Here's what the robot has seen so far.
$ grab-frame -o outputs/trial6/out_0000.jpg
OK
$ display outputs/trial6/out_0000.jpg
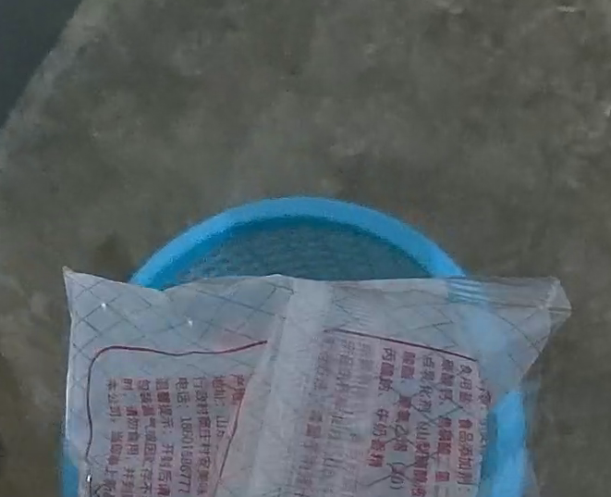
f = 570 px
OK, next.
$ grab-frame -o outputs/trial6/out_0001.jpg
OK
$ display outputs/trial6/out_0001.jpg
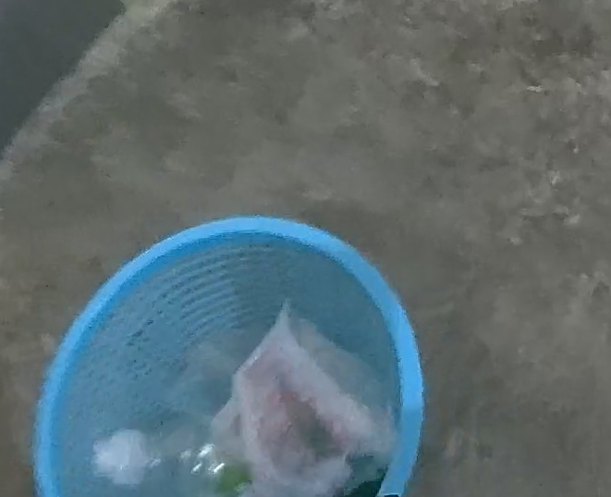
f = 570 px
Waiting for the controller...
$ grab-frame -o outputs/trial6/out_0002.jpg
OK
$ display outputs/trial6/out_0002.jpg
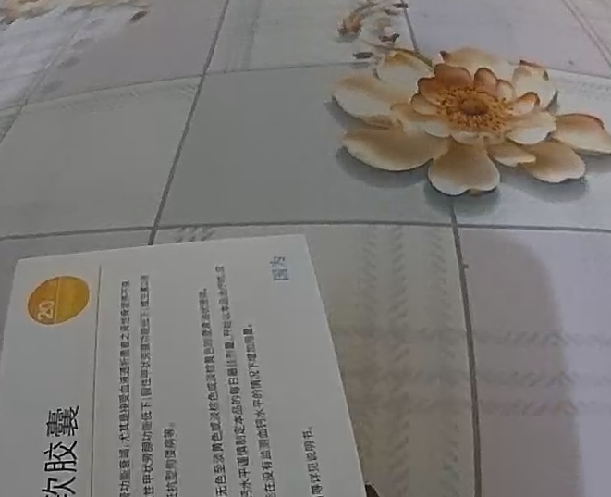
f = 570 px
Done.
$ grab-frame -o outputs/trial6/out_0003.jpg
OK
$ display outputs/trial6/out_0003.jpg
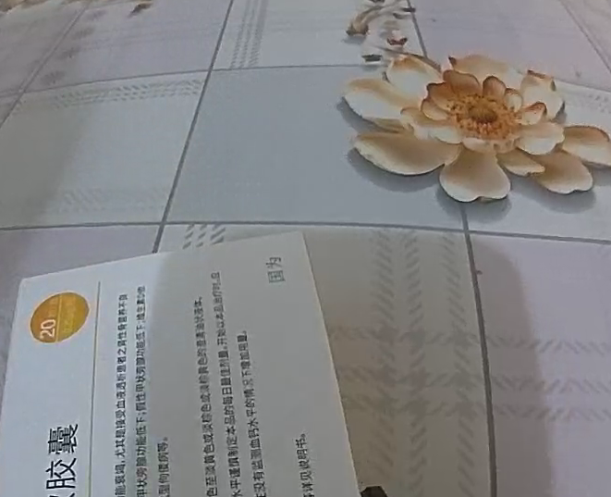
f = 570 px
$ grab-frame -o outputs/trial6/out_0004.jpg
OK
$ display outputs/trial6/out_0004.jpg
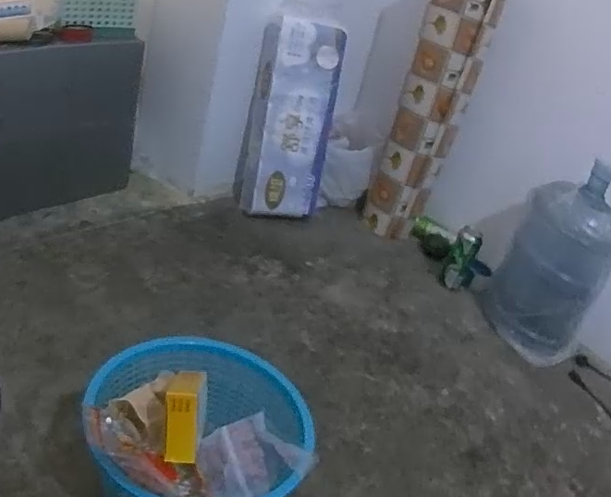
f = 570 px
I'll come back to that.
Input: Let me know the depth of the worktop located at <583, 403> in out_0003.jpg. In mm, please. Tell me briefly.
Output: Somewhere near 134 millimetres.
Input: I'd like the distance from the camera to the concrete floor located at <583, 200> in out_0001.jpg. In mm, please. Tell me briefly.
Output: About 528 millimetres from the camera.
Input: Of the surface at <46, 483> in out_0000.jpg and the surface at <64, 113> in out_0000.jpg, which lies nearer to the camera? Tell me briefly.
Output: Looks like the surface at <46, 483> in out_0000.jpg.
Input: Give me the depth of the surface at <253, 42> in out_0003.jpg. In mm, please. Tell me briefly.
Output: 263 millimetres, roughly.
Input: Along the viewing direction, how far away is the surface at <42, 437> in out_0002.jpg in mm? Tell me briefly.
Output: Approximately 91 millimetres.
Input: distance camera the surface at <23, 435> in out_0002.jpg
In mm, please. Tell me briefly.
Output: Close to 91 millimetres.
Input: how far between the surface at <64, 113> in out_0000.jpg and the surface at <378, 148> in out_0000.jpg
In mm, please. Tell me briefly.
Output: Straight line: 503 millimetres.
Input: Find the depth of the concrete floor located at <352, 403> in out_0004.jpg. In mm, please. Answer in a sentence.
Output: I'd estimate 935 millimetres.
